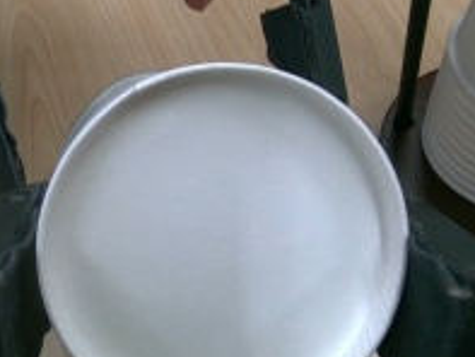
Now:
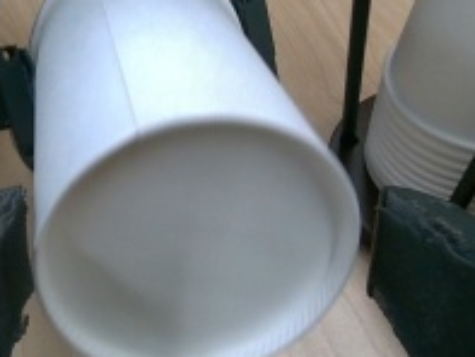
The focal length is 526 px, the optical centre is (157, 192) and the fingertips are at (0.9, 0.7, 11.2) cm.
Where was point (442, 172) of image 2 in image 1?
out of view
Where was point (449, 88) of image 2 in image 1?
out of view
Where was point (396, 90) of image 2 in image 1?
[461, 64]
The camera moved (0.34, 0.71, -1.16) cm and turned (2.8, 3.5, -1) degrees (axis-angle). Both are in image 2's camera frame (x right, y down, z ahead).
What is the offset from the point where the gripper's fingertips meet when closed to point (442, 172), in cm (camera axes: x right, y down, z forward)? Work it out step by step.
Match in image 1: out of view, so can't triangulate
Depth ≈ 19.4 cm
Right of the camera = (x - centre x) * depth / focal length = (442 - 157) * 19.4 / 526 = 10.5 cm
Down from the camera = (y - centre y) * depth / focal length = (172 - 192) * 19.4 / 526 = -0.7 cm
Offset = (right, down, depth) - fingertips = (10.5, -0.7, 19.4) - (0.9, 0.7, 11.2) = (9.6, -1.4, 8.2) cm
Between the fingers? no
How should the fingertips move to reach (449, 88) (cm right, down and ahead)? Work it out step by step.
Match in image 1: out of view, so can't triangulate
Depth ≈ 17.4 cm
Right of the camera = (x - centre x) * depth / focal length = (449 - 157) * 17.4 / 526 = 9.7 cm
Down from the camera = (y - centre y) * depth / focal length = (88 - 192) * 17.4 / 526 = -3.4 cm
Offset = (right, down, depth) - fingertips = (9.7, -3.4, 17.4) - (0.9, 0.7, 11.2) = (8.8, -4.1, 6.2) cm
Between the fingers? no
